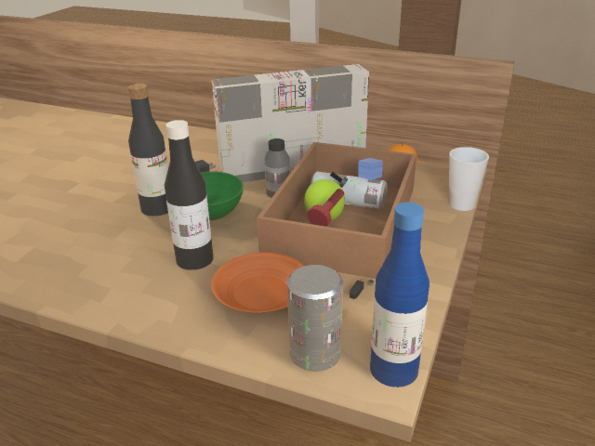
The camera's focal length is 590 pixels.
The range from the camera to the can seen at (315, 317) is 26.8 in.
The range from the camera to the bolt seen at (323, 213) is 36.1 in.
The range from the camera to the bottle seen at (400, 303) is 25.2 in.
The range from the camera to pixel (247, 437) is 61.5 in.
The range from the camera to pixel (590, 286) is 82.0 in.
